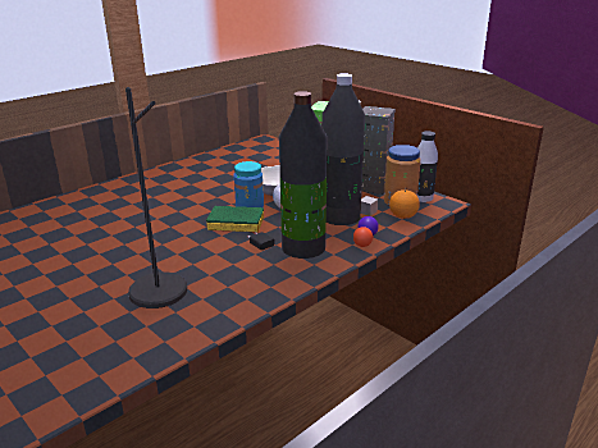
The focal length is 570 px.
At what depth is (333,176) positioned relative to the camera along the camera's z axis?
1.19 metres

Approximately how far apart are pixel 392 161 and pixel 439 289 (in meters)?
0.72

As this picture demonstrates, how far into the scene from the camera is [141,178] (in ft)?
2.98

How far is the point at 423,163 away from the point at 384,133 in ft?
0.36

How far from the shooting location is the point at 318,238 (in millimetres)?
1102

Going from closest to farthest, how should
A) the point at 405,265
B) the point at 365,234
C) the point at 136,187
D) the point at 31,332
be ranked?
the point at 31,332 < the point at 365,234 < the point at 136,187 < the point at 405,265

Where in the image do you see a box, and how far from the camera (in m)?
(377, 147), 1.330 m

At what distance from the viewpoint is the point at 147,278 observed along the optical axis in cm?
102.8

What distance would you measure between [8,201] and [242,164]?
54.8 centimetres

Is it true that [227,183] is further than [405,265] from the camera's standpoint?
No

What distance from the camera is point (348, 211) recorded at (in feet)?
4.01

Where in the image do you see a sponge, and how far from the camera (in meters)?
[234,219], 1.210 meters

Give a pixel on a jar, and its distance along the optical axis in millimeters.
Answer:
[249,184], 1255 millimeters

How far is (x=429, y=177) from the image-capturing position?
130.8 cm

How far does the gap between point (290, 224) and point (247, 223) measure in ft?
0.48

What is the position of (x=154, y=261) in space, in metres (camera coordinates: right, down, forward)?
(-0.247, 0.064, 0.977)

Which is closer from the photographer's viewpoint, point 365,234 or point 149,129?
point 365,234

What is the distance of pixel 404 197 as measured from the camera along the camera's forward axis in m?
1.23

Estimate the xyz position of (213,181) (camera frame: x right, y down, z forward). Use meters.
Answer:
(-0.218, -0.109, 1.461)

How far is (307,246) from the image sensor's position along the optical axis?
3.606ft

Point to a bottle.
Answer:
(302, 181)
